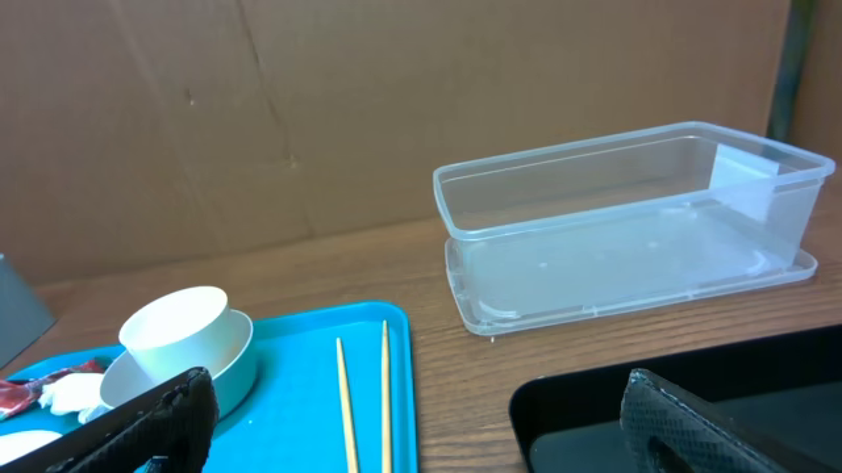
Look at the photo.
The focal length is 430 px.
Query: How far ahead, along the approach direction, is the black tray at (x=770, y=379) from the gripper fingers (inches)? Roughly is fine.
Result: 6 inches
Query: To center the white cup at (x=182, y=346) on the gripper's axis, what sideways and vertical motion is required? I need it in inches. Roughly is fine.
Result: 7 inches to the left, then 5 inches down
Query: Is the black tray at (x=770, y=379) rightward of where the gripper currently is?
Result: Yes
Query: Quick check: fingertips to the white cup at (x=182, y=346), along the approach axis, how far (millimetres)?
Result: 172 millimetres
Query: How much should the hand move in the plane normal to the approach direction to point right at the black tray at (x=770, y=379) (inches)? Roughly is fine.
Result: 9 inches to the right, then 5 inches down
